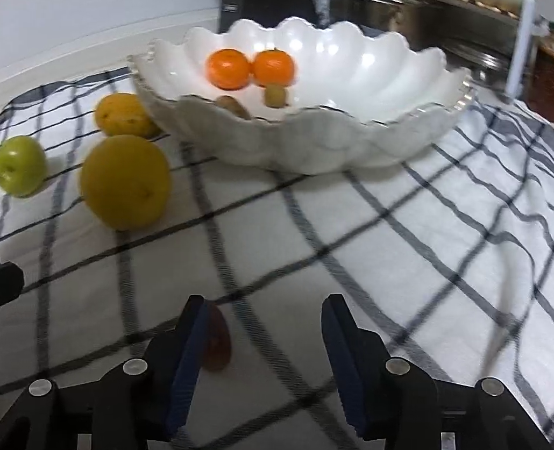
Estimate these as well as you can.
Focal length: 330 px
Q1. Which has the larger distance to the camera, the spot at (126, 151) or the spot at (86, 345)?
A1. It's the spot at (126, 151).

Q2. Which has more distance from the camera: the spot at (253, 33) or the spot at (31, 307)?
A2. That's the spot at (253, 33).

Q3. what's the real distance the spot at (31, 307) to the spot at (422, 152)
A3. Close to 30.0 centimetres.

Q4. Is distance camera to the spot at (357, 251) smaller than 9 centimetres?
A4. no

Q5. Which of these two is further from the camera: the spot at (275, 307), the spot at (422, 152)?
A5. The spot at (422, 152), by depth.

